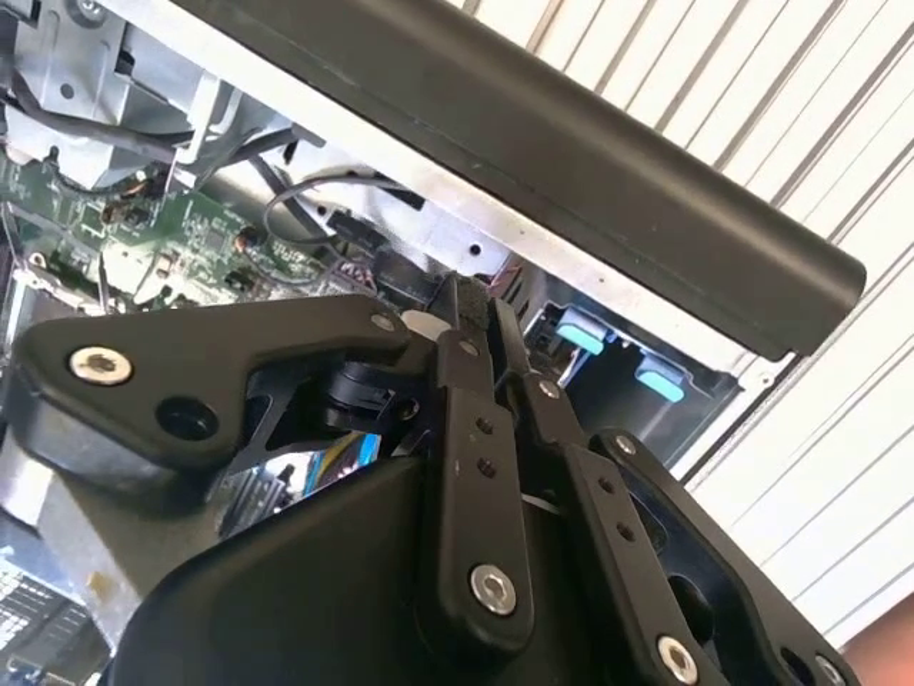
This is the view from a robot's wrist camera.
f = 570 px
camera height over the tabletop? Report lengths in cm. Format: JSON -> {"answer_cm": 34.0}
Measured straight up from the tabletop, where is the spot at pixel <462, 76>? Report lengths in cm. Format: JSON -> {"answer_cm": 17.1}
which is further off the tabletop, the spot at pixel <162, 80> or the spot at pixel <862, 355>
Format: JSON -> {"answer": "spot at pixel <162, 80>"}
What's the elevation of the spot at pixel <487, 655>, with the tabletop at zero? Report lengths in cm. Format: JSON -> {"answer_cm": 29.7}
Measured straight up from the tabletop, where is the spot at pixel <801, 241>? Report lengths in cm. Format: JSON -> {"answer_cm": 16.7}
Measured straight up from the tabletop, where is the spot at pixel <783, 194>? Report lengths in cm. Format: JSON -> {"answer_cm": 0.0}
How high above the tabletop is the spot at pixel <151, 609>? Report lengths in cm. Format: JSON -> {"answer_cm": 30.3}
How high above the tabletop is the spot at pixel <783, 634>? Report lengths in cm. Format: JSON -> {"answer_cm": 27.5}
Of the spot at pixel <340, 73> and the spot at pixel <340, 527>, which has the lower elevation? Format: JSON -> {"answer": "spot at pixel <340, 73>"}
